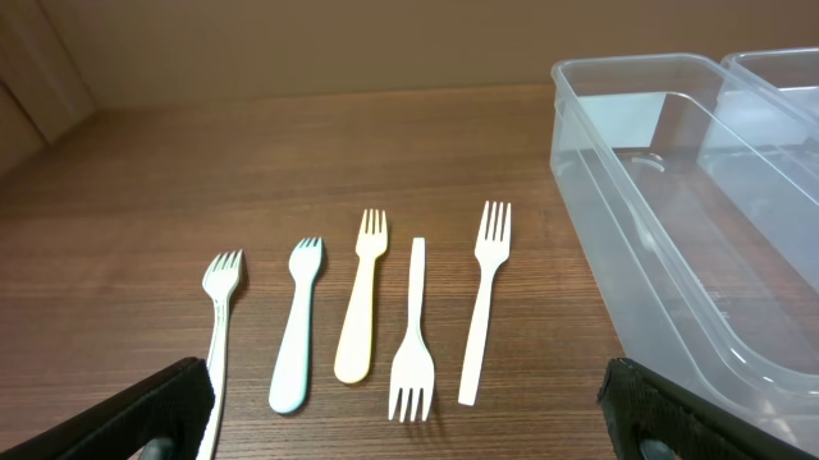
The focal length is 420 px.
How far left or right of the fingertips is the white fork seen at (495, 230) (centimetres)? 7.4 cm to the right
What distance along the pointing axis separates the jaws from the white fork seen at (495, 230) (centimetres)? 25.1 cm
